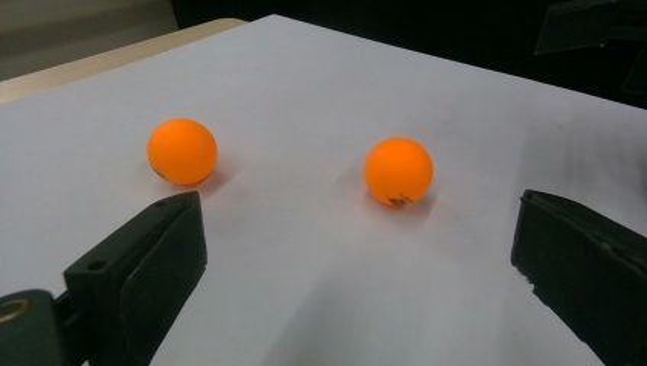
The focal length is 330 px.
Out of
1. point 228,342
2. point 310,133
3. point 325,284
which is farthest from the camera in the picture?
point 310,133

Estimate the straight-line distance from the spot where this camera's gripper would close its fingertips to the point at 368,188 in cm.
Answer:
8.4

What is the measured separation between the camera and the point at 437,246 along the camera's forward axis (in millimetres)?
182

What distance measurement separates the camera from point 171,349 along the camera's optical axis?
0.450ft

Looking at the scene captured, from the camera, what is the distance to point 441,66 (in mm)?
363

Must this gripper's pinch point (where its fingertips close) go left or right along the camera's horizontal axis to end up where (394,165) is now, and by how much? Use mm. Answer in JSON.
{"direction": "right", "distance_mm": 29}

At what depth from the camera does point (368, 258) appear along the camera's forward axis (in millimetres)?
175

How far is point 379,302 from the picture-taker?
15.6 cm

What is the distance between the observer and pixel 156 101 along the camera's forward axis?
0.29m

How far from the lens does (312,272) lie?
16.7 centimetres

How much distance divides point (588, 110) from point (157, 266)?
1.220 ft

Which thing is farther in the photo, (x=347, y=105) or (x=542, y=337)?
(x=347, y=105)

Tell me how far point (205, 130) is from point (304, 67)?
0.18m

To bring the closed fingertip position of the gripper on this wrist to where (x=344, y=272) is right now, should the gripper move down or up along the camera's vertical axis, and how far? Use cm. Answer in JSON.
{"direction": "down", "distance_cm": 3.8}

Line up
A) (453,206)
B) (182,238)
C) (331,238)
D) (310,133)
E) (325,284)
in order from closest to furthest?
1. (182,238)
2. (325,284)
3. (331,238)
4. (453,206)
5. (310,133)

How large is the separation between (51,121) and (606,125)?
459 millimetres

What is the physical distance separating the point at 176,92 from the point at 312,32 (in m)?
0.21

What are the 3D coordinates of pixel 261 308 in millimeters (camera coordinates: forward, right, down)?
(152, -29, 58)

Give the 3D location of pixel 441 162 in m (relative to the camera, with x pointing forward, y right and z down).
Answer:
(0.238, 0.085, -0.015)

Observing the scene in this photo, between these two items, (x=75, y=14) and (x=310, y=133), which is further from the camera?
(x=75, y=14)

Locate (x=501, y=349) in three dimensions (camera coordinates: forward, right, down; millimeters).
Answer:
(142, 77, 72)

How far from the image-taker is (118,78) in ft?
1.03

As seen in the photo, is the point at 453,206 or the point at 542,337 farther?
the point at 453,206

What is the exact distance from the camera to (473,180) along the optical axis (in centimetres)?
22.4

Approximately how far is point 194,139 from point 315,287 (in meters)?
0.11

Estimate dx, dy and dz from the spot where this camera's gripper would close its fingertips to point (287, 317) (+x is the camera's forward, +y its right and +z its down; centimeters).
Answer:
(3.6, -2.6, 5.3)

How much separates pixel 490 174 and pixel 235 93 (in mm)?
223
